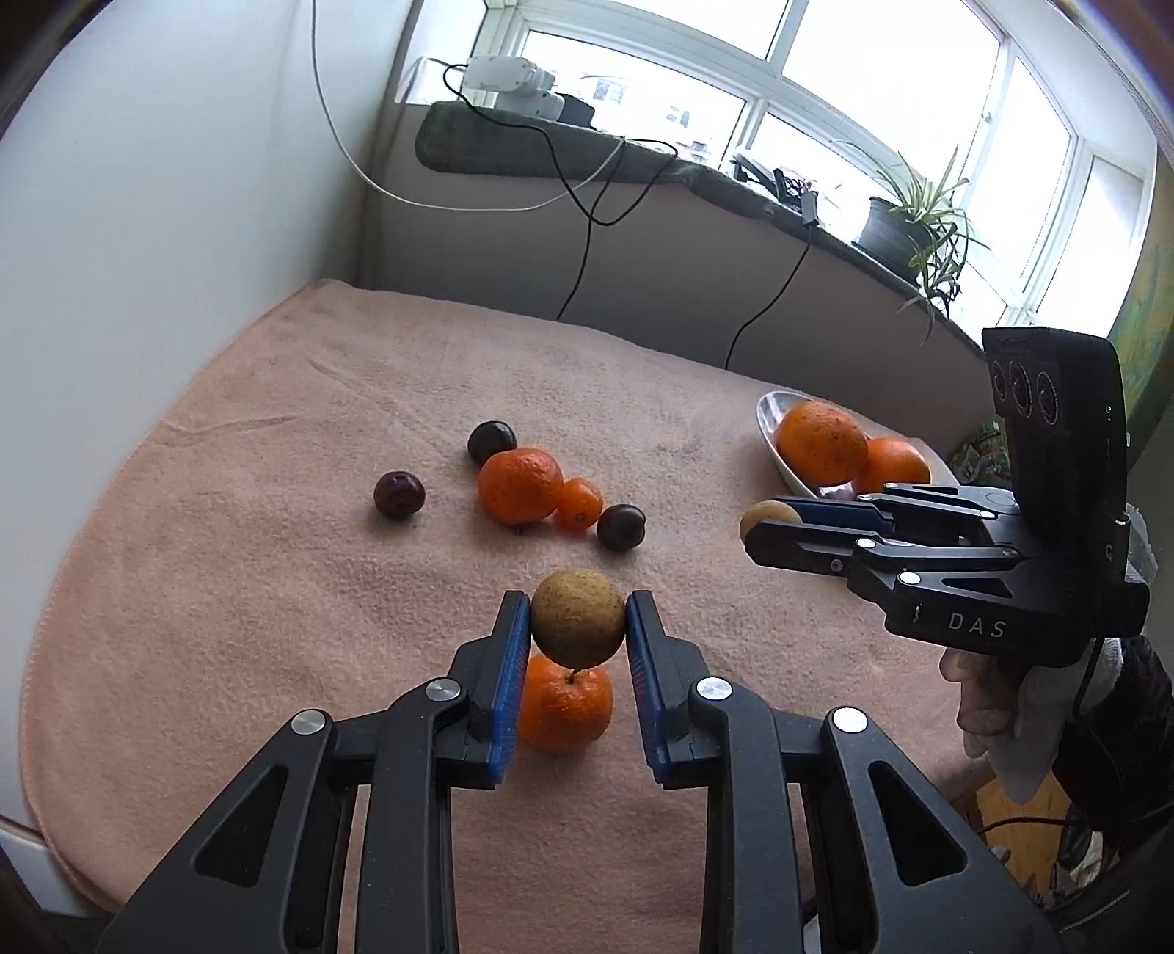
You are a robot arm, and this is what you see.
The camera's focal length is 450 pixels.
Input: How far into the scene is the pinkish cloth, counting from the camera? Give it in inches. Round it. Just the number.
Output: 6
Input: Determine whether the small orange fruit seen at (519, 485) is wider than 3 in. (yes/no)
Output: No.
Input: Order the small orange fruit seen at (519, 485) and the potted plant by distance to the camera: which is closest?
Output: small orange fruit
